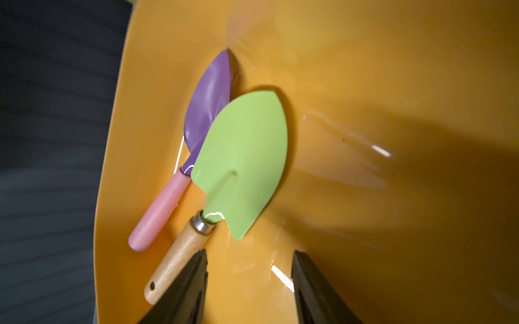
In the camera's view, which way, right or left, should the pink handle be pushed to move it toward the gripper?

Right

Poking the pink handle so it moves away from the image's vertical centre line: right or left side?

Right

